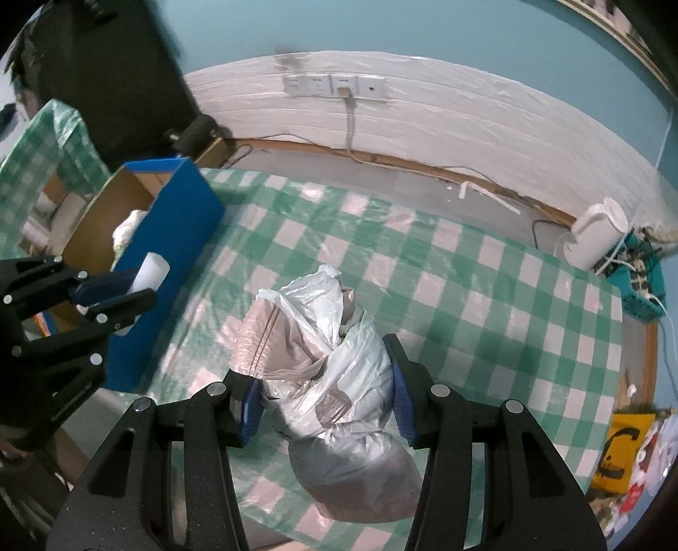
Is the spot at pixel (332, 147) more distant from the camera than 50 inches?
No

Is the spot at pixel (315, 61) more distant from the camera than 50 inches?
No

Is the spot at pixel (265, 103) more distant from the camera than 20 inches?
Yes

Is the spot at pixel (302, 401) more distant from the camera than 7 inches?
No

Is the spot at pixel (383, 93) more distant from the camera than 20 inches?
Yes

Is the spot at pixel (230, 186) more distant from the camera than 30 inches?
No

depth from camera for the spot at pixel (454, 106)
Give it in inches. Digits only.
21.7

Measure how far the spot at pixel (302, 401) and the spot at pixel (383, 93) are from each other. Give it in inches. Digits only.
31.4

